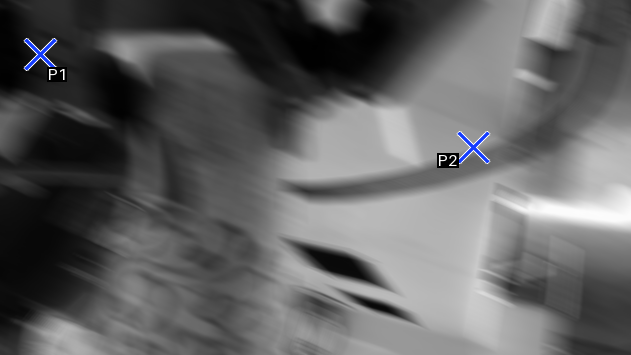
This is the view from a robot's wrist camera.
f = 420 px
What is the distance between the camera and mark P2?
~339 millimeters.

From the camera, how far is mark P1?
~90 millimeters.

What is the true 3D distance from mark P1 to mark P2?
~310 millimeters.

